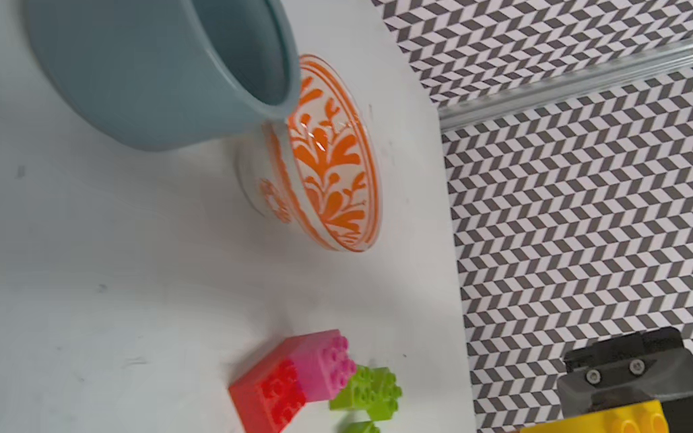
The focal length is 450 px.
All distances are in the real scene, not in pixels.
The point at (35, 278) and the point at (124, 178) are 6.2 cm apart.
Measured from the camera, the farther of the point at (35, 278) and the point at (456, 279) is the point at (456, 279).
In this image, the depth of the point at (149, 312) is roughly 23.7 cm.
Between the point at (436, 15) and the point at (124, 178), the greater distance from the camera belongs to the point at (436, 15).
As far as I can tell, the point at (611, 133) is 75.6 cm from the camera.
